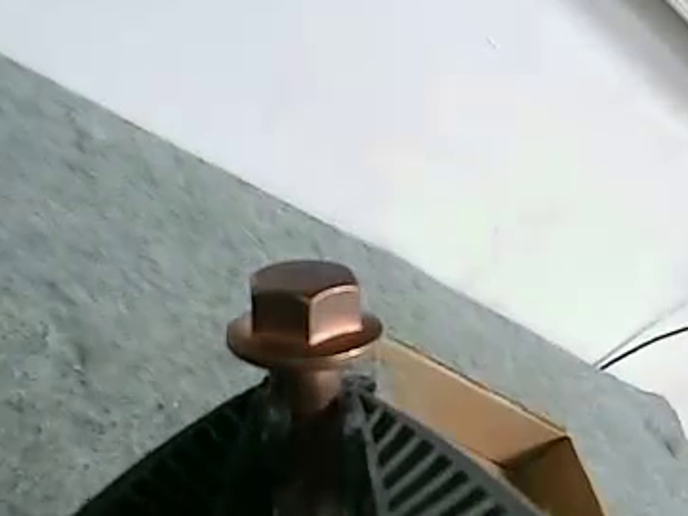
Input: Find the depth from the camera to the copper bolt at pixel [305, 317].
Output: 108 mm
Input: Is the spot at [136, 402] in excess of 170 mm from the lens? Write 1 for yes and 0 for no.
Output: 1
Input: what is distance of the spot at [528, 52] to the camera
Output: 525 mm
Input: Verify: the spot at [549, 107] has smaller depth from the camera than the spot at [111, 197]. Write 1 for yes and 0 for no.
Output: 0
